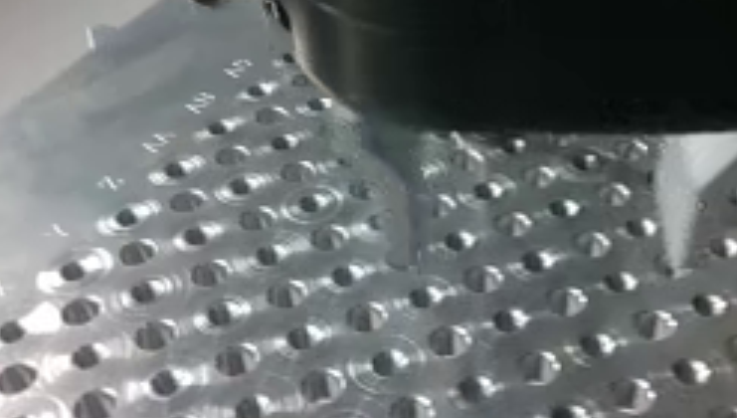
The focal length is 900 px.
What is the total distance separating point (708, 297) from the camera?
7.70 inches

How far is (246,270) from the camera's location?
0.705 feet

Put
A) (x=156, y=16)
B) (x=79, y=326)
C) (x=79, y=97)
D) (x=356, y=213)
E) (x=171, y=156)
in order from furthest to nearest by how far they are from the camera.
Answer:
(x=156, y=16)
(x=79, y=97)
(x=171, y=156)
(x=356, y=213)
(x=79, y=326)

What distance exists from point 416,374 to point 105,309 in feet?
0.237

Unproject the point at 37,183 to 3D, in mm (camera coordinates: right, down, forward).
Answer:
(-85, -7, 247)

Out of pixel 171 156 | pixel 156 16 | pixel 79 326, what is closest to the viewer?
pixel 79 326

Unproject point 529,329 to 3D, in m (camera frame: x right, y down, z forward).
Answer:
(0.035, 0.026, 0.193)

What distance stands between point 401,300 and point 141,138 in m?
0.098

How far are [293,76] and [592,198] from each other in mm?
103

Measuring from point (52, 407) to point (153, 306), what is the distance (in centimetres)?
3.0

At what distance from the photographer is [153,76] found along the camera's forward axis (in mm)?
284

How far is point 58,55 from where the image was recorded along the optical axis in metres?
1.683

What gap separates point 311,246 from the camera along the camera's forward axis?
220 millimetres

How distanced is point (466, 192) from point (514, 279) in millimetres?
33

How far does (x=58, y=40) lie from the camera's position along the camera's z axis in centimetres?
171.9

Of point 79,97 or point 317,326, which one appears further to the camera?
point 79,97

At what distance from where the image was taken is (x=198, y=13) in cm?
31.2

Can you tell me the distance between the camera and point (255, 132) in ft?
0.843

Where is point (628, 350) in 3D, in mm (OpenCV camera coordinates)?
(54, 30, 186)

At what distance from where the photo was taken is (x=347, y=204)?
230 mm

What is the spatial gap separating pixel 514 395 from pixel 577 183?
6.8 centimetres

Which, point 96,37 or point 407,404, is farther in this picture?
point 96,37

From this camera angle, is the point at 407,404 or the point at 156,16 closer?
the point at 407,404
